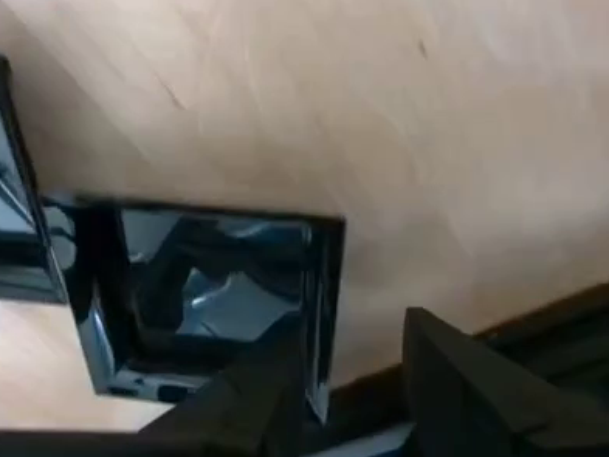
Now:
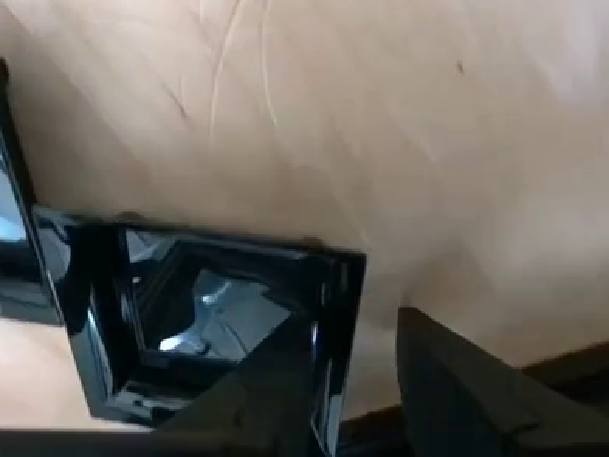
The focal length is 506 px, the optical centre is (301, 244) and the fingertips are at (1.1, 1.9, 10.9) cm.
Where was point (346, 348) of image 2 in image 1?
[332, 316]
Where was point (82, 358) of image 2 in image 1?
[87, 338]
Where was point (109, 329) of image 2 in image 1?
[110, 309]
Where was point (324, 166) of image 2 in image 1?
[306, 145]
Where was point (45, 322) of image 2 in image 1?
[50, 304]
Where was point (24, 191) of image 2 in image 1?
[30, 178]
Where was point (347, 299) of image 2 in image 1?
[330, 266]
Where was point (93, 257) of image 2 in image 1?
[95, 239]
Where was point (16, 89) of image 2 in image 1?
[18, 83]
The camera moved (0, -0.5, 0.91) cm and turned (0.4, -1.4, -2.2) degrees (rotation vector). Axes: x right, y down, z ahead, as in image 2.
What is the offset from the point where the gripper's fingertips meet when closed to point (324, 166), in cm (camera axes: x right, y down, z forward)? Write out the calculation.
Same point in image 1: (306, 145)
Lens distortion: small
With the camera's turn undone = (306, 145) rotated by (-0.4, 1.4, 2.2) degrees = (322, 149)
Parallax in y = 149 - 166 = -17 px
Pixels from centre = 149 - 244 = -95 px
Depth = (focal length × move down - pixels from centre × move ahead) / parallax = (506 × (-0.5) - (-95) × 0.91) / (-17) = (-253 - (-86.45)) / (-17) = -166.55 / (-17) = 9.8 cm
Right of the camera = (x - centre x) × depth / focal length = (324 - 301) × 9.8 / 506 = 0.4 cm
Down from the camera = (y - centre y) × depth / focal length = (166 - 244) × 9.8 / 506 = -1.5 cm
From the fingertips = (right, down, depth) - fingertips = (0.4, -1.5, 9.8) - (1.1, 1.9, 10.9) = (-0.7, -3.4, -1.1) cm
Would the fingertips close on that exact spot? no
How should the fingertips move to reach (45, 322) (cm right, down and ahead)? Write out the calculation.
Same point in image 1: (50, 304)
Lens distortion: small
With the camera's turn undone = (50, 304) rotated by (-0.4, 1.4, 2.2) degrees = (63, 298)
Parallax in y = 298 - 322 = -24 px
Pixels from centre = 298 - 244 = 54 px
Depth = (focal length × move down - pixels from centre × move ahead) / parallax = (506 × (-0.5) - 54 × 0.91) / (-24) = (-253 - 49.14) / (-24) = -302.14 / (-24) = 12.6 cm
Right of the camera = (x - centre x) × depth / focal length = (45 - 301) × 12.6 / 506 = -6.4 cm
Down from the camera = (y - centre y) × depth / focal length = (322 - 244) × 12.6 / 506 = 1.9 cm
From the fingertips = (right, down, depth) - fingertips = (-6.4, 1.9, 12.6) - (1.1, 1.9, 10.9) = (-7.5, 0.0, 1.7) cm
Would the fingertips close on that exact spot? no
